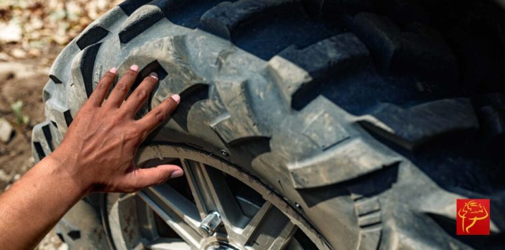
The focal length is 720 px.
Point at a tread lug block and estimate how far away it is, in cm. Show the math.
Location: (420, 120)
Edge pixels: (360, 123), (475, 116)
Span in pixels = sqrt((475 - 360)^2 + (123 - 116)^2) = 115 px
Physical span: about 12.5 cm
Distance = focal length * physical span / span in pixels = 720 * 12.5 / 115 = 78.3 cm
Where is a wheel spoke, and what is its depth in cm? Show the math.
Location: (225, 201)
Edge pixels: (208, 167), (239, 233)
Span in pixels = sqrt((239 - 208)^2 + (233 - 167)^2) = 73 px
Physical span: about 10.4 cm
Distance = focal length * physical span / span in pixels = 720 * 10.4 / 73 = 102.6 cm
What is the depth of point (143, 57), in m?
0.913
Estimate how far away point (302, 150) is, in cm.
81.6
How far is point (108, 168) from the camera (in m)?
0.967
